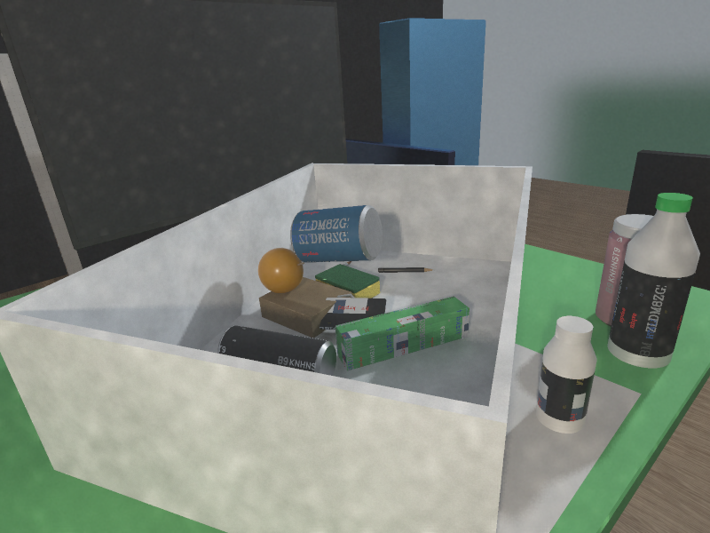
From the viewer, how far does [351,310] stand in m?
0.612

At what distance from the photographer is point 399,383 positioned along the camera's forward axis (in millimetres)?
509

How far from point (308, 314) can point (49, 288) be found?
0.959 ft

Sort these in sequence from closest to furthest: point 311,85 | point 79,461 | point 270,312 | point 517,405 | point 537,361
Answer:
point 79,461 < point 517,405 < point 537,361 < point 270,312 < point 311,85

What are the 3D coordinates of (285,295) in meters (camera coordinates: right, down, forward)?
(-0.102, 0.042, 0.653)

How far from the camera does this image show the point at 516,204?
0.750 metres

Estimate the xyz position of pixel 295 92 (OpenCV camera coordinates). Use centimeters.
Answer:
(-12.4, -36.4, 93.8)

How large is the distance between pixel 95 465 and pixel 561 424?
42.9 cm

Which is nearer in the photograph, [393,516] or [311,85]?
[393,516]

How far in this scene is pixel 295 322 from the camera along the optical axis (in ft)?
2.018

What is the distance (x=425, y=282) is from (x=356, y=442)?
494 mm

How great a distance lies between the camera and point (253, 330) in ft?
1.742

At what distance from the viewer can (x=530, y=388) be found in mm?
492

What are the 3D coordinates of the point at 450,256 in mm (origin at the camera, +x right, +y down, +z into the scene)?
(177, -19, 830)

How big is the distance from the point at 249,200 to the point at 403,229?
30.4cm

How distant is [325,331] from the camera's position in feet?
2.028

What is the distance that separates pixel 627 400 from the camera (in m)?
0.467

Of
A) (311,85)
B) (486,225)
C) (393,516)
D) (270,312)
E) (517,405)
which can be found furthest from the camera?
(311,85)

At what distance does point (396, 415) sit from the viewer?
24.3 centimetres

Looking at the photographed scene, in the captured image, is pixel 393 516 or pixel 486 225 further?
pixel 486 225

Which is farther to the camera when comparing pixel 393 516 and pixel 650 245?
pixel 650 245

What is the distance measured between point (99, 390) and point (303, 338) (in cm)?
21.9

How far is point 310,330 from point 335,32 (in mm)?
696
